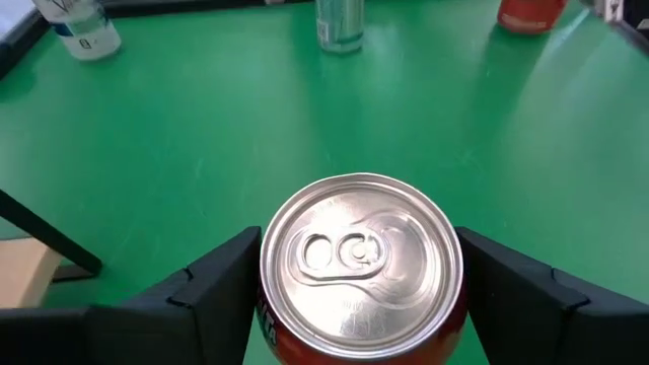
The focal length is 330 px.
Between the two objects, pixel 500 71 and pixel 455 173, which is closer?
pixel 455 173

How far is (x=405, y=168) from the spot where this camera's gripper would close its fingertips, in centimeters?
18.2

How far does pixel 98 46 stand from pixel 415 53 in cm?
37.0

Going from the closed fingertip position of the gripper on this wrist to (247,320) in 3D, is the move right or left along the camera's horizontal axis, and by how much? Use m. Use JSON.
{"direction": "left", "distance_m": 0.032}

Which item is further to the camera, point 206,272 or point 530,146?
point 530,146

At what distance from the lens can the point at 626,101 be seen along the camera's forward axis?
320mm

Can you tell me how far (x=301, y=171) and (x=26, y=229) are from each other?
0.180 m

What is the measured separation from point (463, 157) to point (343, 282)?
23.7 cm

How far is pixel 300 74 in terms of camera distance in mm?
369

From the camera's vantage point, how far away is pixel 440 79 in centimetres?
35.6

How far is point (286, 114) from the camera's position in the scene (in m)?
0.329

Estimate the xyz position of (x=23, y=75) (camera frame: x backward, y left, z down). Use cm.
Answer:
(-38.5, 36.0, -13.1)

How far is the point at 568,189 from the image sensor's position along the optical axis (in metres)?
0.262

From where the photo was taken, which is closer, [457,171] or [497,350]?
[497,350]

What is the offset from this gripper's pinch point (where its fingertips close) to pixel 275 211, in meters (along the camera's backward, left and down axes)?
(-0.148, 0.051, 0.001)

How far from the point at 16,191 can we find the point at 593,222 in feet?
1.535

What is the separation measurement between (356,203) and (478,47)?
38.5cm

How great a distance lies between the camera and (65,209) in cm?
26.5

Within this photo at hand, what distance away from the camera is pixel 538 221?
0.806 ft

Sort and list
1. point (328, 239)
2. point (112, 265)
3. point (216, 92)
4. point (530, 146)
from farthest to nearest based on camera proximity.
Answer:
point (216, 92) > point (530, 146) > point (112, 265) > point (328, 239)

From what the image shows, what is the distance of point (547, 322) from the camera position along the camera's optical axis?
2.57 inches

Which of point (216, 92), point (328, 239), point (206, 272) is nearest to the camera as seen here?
point (206, 272)

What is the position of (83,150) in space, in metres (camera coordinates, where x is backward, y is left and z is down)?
(-0.307, 0.230, -0.033)

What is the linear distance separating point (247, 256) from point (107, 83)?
0.386m

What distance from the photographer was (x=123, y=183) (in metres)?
0.281

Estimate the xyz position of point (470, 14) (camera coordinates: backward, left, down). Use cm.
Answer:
(-45.3, -19.8, -23.8)

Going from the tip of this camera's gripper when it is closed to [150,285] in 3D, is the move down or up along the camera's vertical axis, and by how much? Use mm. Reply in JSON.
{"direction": "down", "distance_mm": 49}
